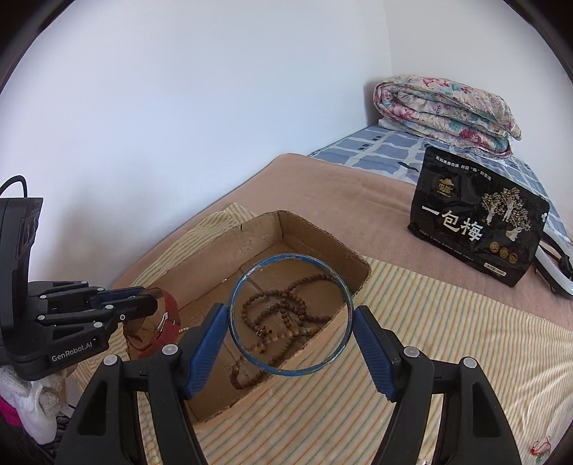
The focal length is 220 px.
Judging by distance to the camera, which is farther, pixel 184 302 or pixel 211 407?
pixel 184 302

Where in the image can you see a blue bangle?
(244, 286)

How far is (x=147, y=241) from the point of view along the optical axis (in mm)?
392

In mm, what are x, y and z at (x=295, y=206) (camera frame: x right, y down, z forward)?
(16, -82, 424)

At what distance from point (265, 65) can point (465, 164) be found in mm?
498

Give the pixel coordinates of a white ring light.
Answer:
(552, 272)

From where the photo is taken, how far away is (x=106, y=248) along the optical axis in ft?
1.05

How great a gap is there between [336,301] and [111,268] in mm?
424

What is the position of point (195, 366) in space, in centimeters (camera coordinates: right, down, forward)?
(-3.3, 4.2, 6.6)

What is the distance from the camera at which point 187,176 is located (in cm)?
41.3

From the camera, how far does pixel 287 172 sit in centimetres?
52.5

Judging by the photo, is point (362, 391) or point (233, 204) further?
point (233, 204)

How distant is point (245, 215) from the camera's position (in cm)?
41.1

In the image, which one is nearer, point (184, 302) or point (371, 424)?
point (371, 424)

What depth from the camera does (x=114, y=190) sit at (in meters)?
0.30

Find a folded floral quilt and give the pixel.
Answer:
[448, 107]

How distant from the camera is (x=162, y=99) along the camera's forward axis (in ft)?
0.95

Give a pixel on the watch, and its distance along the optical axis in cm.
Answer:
[161,326], 13.6 cm

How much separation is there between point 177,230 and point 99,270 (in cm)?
19.4

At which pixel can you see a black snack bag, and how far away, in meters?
(476, 218), 0.239 meters

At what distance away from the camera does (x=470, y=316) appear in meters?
0.20

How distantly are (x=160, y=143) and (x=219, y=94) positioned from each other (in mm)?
168
